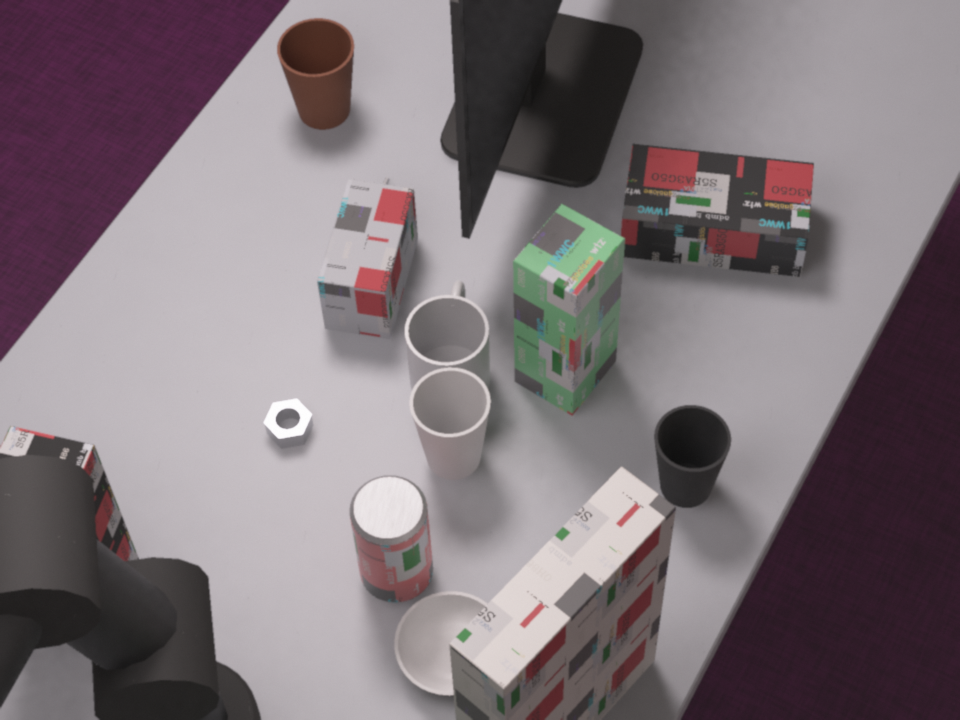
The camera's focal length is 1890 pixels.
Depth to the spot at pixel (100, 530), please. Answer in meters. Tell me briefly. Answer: Depth: 1.58 meters.
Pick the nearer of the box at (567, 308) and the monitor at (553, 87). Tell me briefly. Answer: It's the box.
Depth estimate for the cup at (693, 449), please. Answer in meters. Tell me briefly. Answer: I'd say 1.72 meters.
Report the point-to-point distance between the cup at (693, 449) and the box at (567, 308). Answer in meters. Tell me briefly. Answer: About 0.20 meters.
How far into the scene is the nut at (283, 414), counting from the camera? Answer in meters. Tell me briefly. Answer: Looks like 1.77 meters.
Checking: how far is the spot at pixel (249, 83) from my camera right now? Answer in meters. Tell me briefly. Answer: The depth is 2.00 meters.
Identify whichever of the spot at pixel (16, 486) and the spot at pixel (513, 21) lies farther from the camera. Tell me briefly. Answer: The spot at pixel (513, 21), I'd say.
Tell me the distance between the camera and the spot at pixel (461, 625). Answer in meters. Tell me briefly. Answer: It's roughly 1.66 meters from the lens.
